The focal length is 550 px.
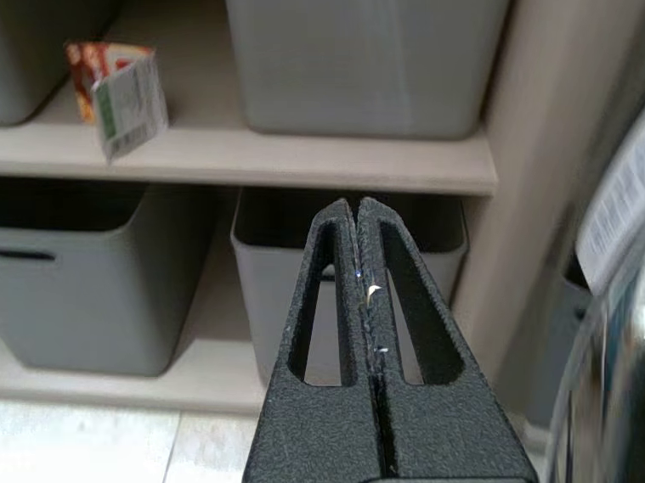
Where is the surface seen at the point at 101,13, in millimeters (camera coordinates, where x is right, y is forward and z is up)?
(-292, 710, 302)

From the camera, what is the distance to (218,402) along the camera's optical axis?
789 millimetres

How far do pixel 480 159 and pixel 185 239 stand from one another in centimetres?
47.3

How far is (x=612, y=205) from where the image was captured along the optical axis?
272mm

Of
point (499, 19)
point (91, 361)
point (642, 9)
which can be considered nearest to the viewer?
point (642, 9)

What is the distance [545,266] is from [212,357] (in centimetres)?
52.6

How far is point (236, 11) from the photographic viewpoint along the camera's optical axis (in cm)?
46.1

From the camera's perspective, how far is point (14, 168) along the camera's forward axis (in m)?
0.524

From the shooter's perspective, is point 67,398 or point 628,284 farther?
point 67,398

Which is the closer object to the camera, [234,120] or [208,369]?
[234,120]

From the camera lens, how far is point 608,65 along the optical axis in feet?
1.207

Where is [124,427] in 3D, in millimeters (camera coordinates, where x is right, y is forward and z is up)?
(-288, 790, -270)

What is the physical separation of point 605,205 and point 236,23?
335mm

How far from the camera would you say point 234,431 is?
0.789 meters

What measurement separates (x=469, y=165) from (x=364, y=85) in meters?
0.123

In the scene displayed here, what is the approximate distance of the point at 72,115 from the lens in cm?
57.2

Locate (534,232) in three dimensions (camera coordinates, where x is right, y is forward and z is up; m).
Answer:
(0.180, 0.470, 0.008)

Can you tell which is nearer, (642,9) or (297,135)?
(642,9)

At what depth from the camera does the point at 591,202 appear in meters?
0.313

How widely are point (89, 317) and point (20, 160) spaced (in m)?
0.255

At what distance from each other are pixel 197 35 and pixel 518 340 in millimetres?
548

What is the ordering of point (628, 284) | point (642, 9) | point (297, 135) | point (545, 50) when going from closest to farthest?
point (628, 284) < point (642, 9) < point (545, 50) < point (297, 135)

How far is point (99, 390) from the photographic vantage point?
31.25 inches
